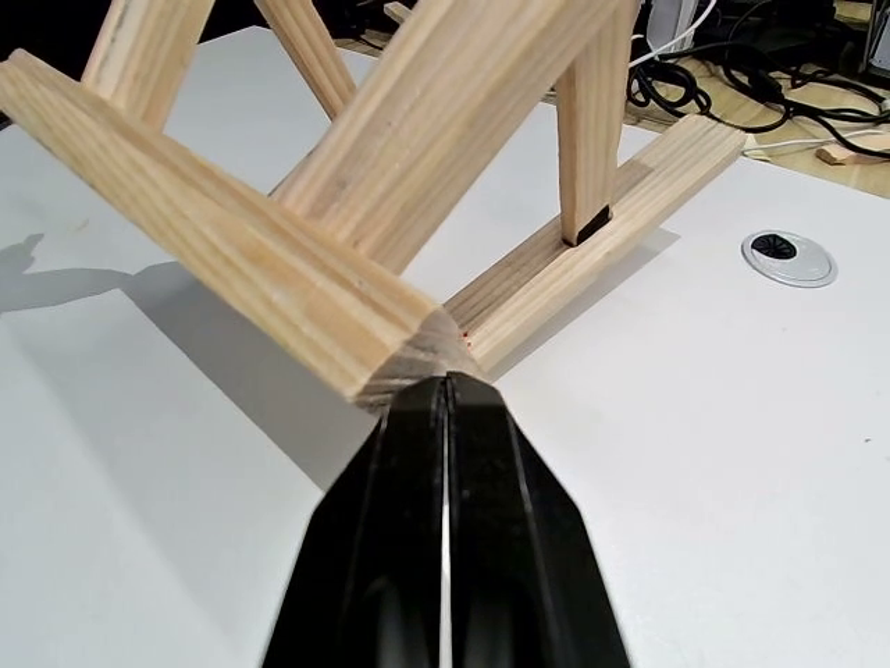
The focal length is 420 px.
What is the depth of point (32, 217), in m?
0.339
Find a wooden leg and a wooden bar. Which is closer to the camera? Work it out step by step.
Wooden leg: at (146, 42), depth ≈ 17.1 cm
Wooden bar: at (366, 333), depth ≈ 9.7 cm
Comparison: 9.7 < 17.1
Closer to the camera: wooden bar
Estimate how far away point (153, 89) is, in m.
0.177
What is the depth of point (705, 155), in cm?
23.3
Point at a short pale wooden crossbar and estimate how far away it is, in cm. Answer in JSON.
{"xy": [308, 258], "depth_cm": 10.7}
